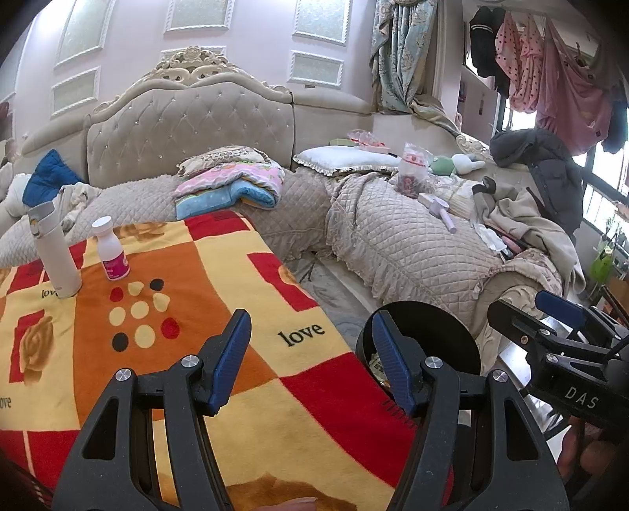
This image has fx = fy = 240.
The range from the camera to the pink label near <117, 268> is 318mm.
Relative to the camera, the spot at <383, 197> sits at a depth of 1066mm.
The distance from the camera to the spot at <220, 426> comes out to 178mm.
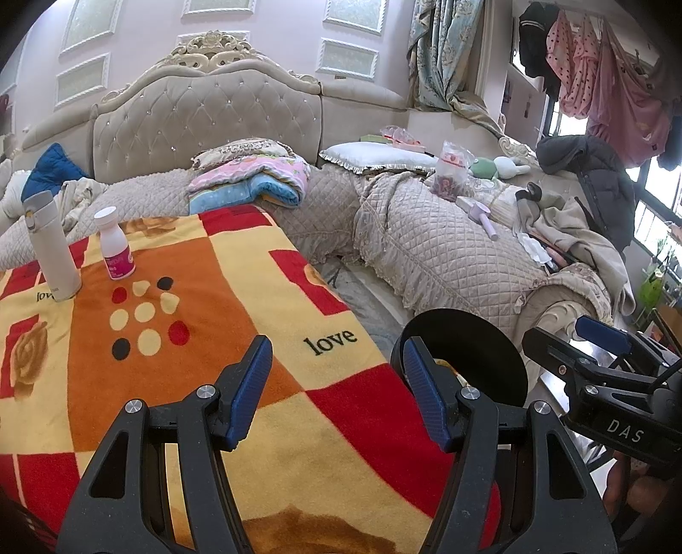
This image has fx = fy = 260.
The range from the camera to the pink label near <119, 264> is 292mm.
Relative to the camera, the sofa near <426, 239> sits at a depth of 903mm.
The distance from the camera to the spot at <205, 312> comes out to 278mm.
